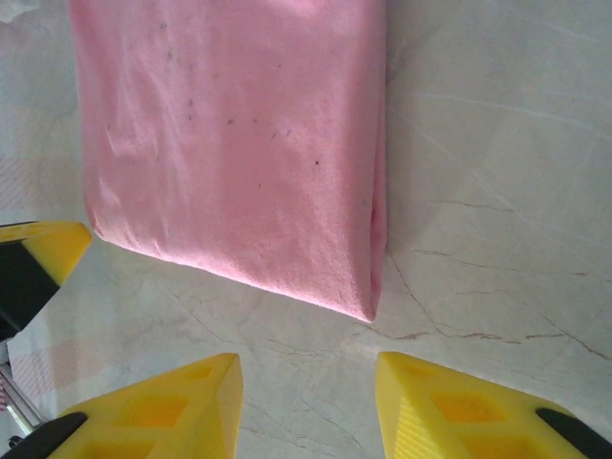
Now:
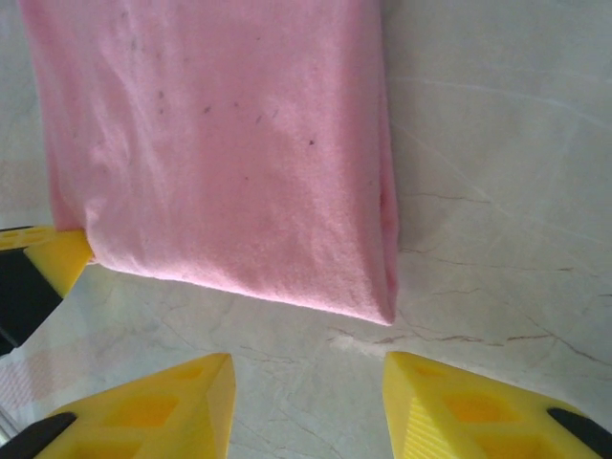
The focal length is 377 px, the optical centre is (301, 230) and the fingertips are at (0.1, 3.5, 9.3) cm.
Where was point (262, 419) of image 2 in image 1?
[285, 409]
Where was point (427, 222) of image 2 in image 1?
[452, 227]
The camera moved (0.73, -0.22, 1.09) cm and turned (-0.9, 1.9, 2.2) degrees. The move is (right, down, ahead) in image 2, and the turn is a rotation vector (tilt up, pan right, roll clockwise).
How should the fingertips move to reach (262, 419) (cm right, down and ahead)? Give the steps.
In image 1: (285, 409)
Lens distortion: small
With the camera's turn undone = (285, 409) rotated by (0.9, -1.9, -2.2) degrees = (279, 403)
Shift in x = 279 - 262 = 17 px
Pixels from centre = 279 - 301 = -22 px
Depth = (focal length * move right - pixels from centre * move ahead) / shift = (377 * 0.73 - (-22) * 1.09) / 17 = (275.21 - (-23.98)) / 17 = 299.19 / 17 = 17.6 cm
Right of the camera = (x - centre x) * depth / focal length = (262 - 301) * 17.6 / 377 = -1.8 cm
Down from the camera = (y - centre y) * depth / focal length = (419 - 230) * 17.6 / 377 = 8.8 cm
Offset = (right, down, depth) - fingertips = (-1.8, 8.8, 17.6) - (0.1, 3.5, 9.3) = (-1.9, 5.3, 8.3) cm
Is that point where the fingertips would close? no
